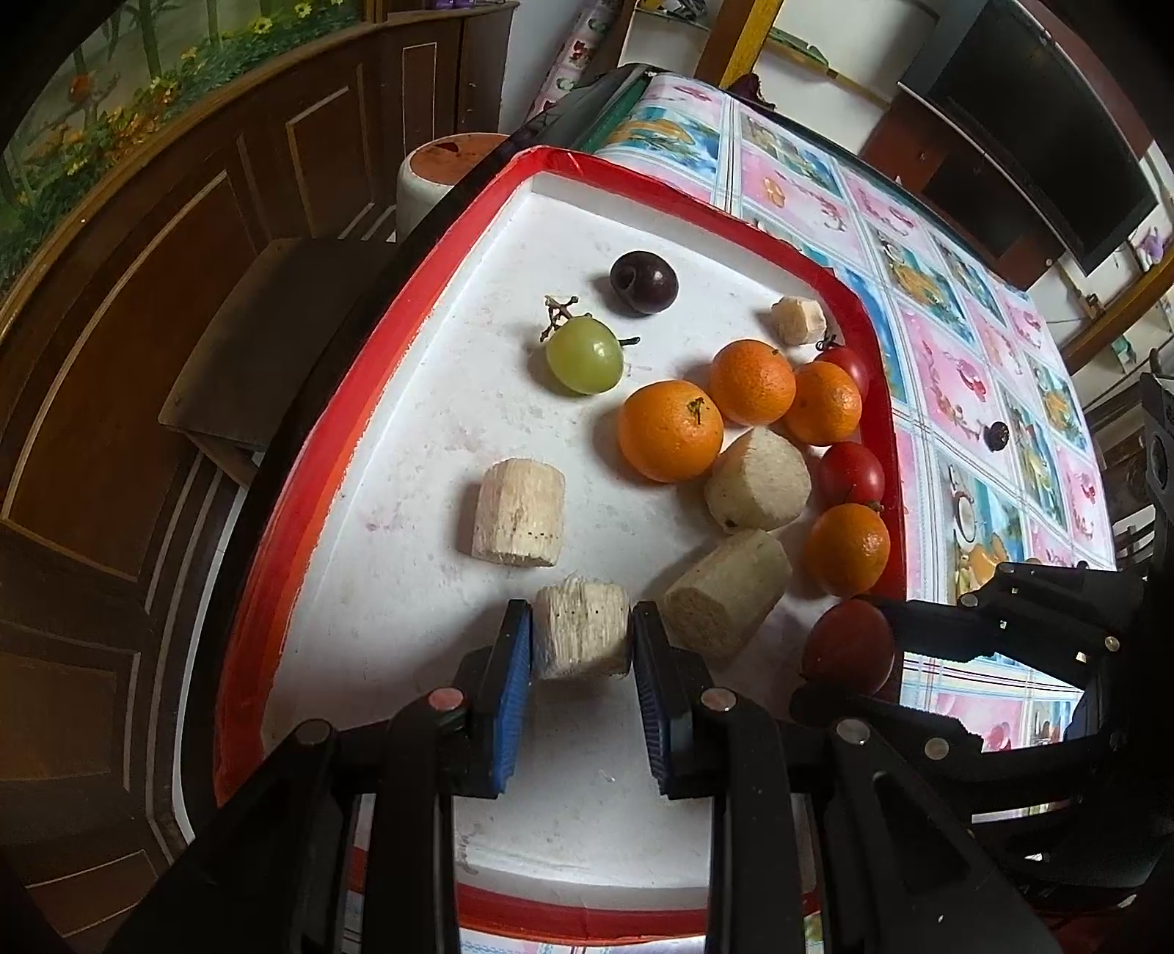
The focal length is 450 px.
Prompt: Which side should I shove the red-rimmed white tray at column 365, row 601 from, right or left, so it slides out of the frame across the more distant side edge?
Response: left

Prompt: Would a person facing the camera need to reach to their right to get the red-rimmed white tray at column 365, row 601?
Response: yes

